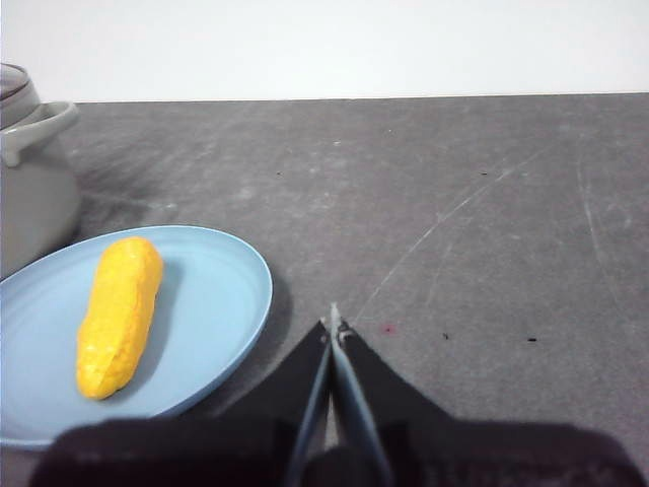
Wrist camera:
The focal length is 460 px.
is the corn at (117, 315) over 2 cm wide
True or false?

True.

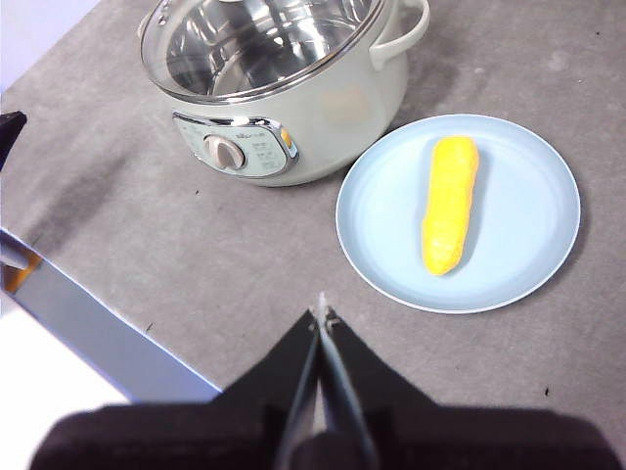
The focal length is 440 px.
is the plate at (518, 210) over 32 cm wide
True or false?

False.

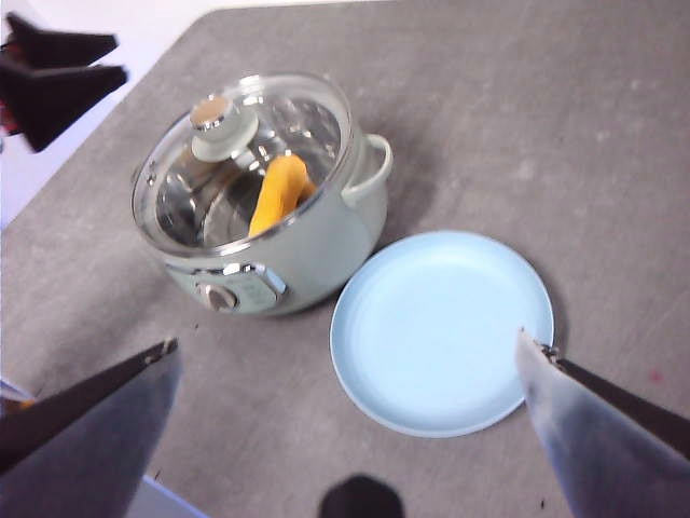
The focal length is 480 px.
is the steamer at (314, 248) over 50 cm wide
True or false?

False.

